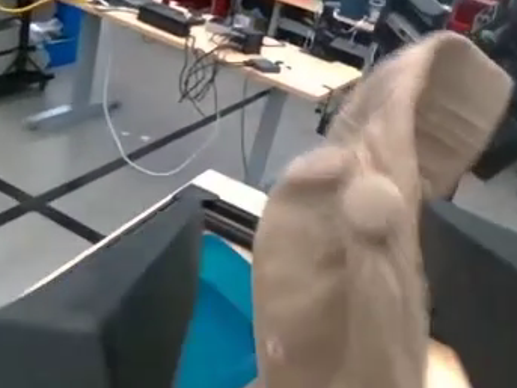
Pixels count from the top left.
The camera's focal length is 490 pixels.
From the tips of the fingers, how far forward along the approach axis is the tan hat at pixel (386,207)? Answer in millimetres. about 19 millimetres
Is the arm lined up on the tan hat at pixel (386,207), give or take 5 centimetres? yes
